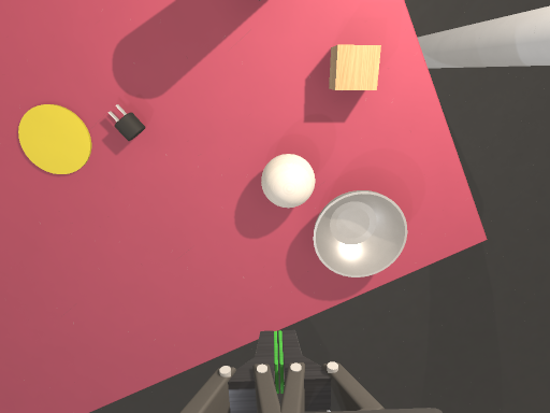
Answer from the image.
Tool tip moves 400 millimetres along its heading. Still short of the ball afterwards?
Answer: no
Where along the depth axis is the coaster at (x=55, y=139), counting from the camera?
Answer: 461 millimetres or so.
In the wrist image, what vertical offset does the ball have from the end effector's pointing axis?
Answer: About 16 millimetres up.
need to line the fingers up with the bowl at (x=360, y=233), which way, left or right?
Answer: right
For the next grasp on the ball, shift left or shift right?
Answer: Hmm, right.
